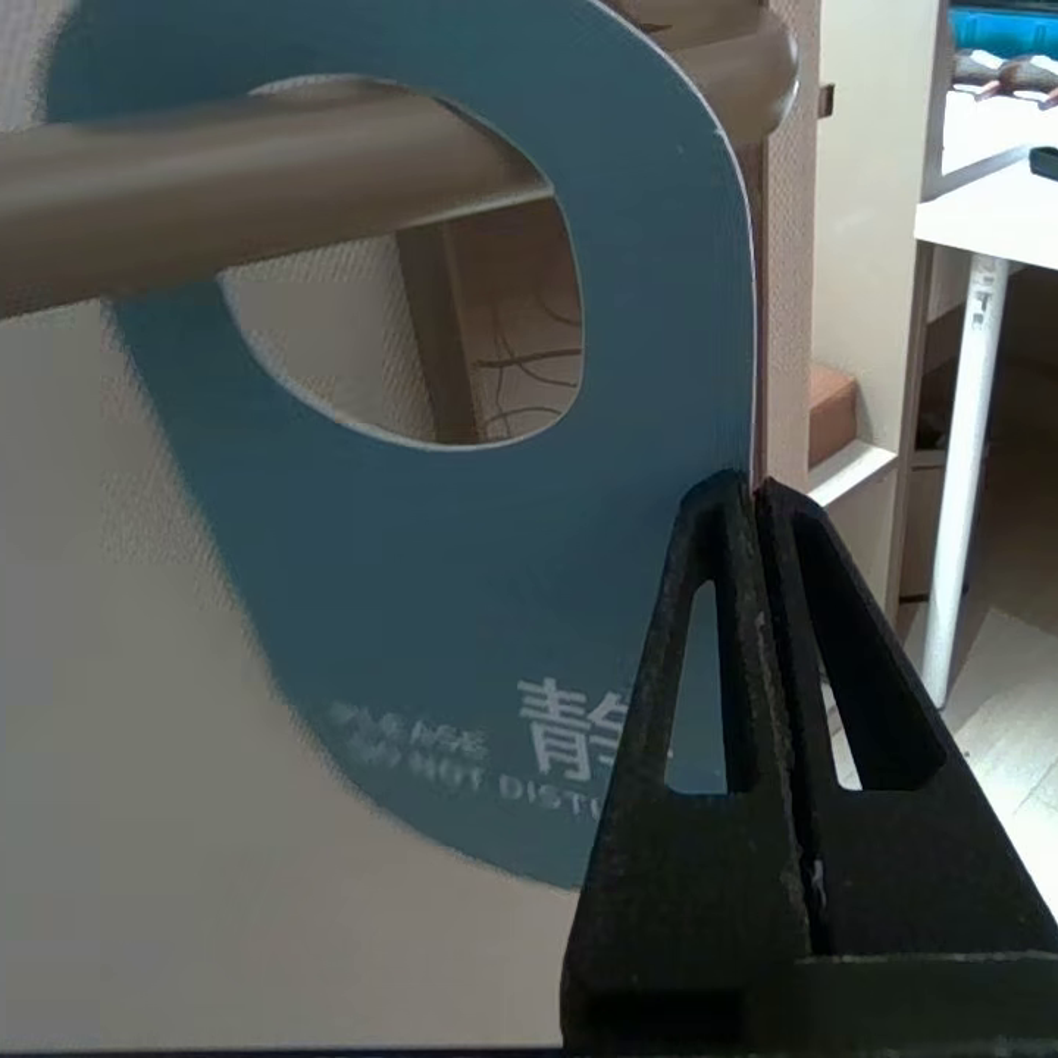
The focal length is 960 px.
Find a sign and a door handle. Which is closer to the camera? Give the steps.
Sign: pixel (429, 588), depth: about 16.9 cm
Door handle: pixel (91, 190), depth: about 9.2 cm
Depths: 9.2 < 16.9
Answer: door handle
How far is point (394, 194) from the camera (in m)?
0.106
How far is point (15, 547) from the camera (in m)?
0.171
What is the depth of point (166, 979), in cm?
23.8
